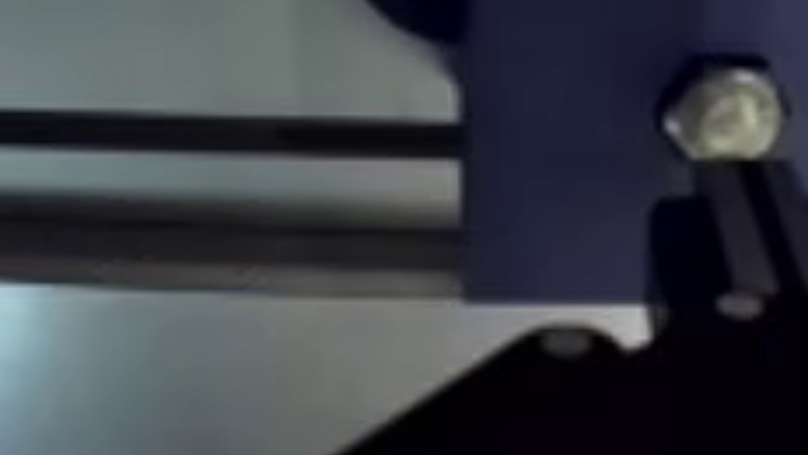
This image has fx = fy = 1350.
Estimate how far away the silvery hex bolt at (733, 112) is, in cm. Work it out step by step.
True size ≈ 1.9 cm
Endpoints: (662, 112), (785, 112)
Size in the image = 785 − 662 = 123 px
Depth = focal length × true size ÷ size in the image = 1350 × 1.9 ÷ 123 = 20.9 cm
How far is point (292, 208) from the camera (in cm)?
28.9
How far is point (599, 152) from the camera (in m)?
0.201
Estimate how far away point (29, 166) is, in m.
0.282
